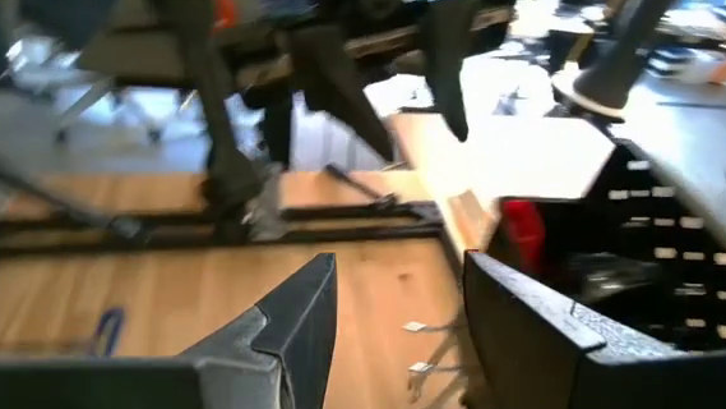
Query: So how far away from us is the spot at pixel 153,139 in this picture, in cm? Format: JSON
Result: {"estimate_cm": 205.6}
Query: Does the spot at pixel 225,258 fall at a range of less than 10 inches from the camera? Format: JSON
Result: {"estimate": false}
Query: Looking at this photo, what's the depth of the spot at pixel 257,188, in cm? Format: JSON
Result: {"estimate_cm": 61.8}
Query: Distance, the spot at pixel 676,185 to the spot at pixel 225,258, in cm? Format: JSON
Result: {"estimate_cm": 59.5}
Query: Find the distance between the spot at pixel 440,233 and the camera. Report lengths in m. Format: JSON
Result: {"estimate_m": 0.771}
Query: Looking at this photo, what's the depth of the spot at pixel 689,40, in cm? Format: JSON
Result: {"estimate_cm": 330.9}
